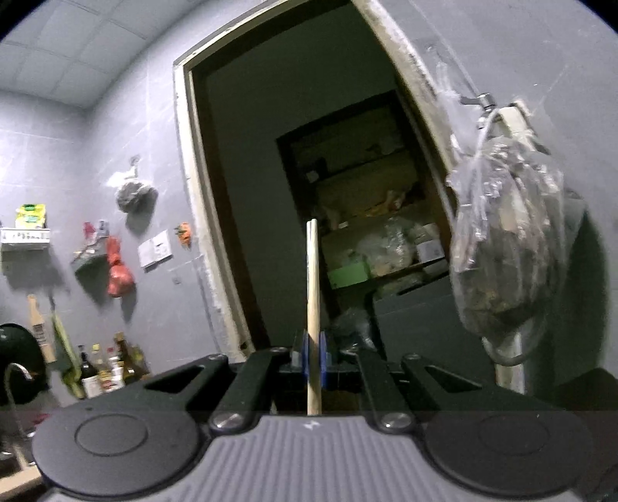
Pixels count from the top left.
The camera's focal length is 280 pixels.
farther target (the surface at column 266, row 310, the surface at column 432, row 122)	surface at column 266, row 310
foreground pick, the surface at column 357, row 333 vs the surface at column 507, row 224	surface at column 507, row 224
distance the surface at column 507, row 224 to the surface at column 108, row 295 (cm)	130
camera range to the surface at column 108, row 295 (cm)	98
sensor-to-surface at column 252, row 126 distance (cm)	197
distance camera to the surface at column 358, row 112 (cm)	176
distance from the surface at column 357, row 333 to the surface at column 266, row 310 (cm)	67
